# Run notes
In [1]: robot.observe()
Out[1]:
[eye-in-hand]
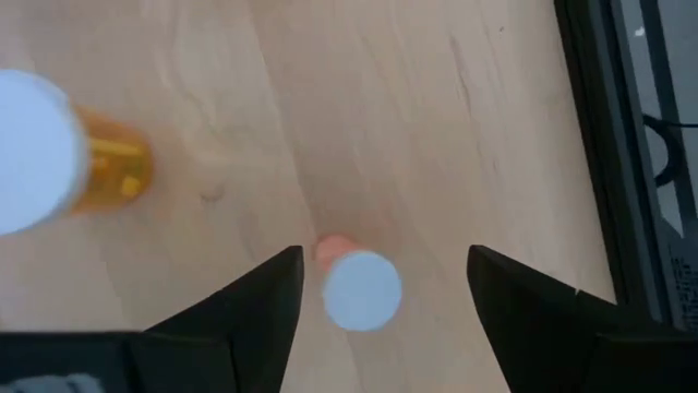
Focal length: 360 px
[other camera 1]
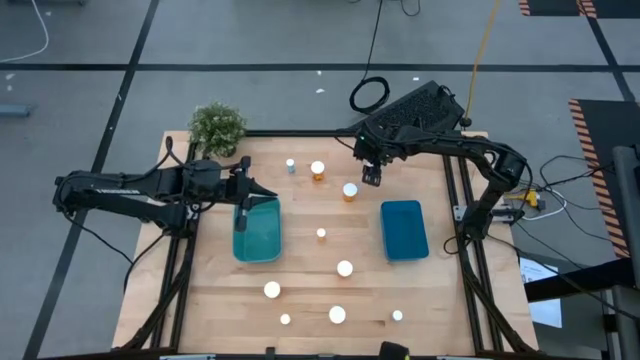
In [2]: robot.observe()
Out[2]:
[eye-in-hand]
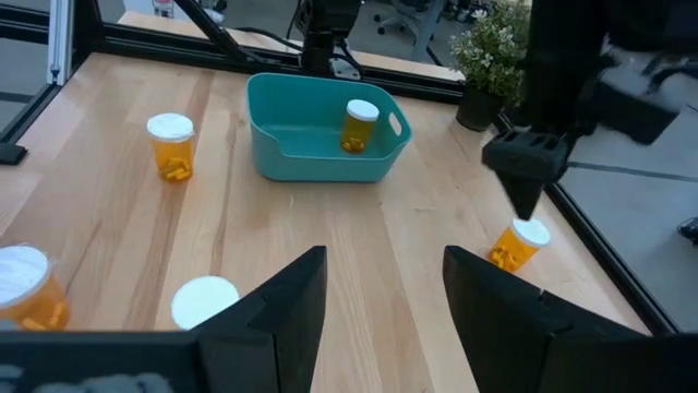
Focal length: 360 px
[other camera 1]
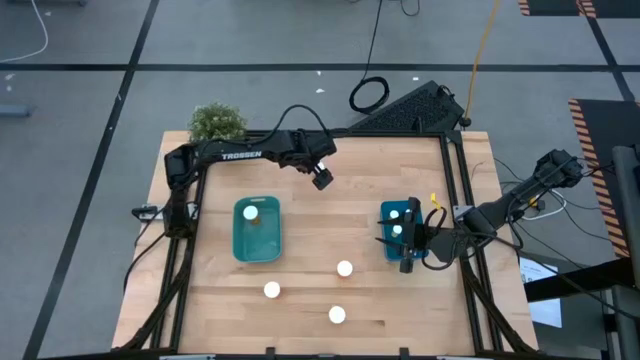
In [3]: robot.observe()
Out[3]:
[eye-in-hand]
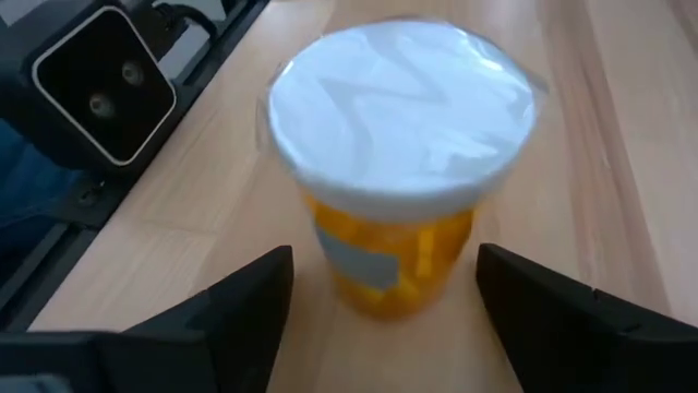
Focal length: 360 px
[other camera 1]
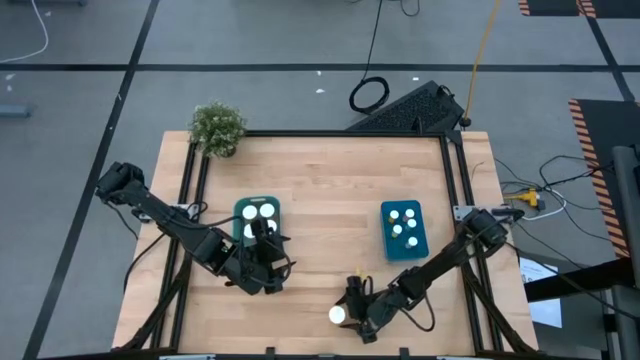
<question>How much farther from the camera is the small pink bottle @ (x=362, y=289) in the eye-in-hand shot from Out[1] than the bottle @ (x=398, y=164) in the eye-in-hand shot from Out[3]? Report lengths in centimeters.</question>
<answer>6.2</answer>
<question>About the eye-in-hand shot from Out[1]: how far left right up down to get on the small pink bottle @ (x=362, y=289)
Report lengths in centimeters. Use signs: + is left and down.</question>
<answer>(+0.7, +1.2)</answer>
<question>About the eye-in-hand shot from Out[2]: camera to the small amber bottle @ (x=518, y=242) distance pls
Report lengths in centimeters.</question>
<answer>38.9</answer>
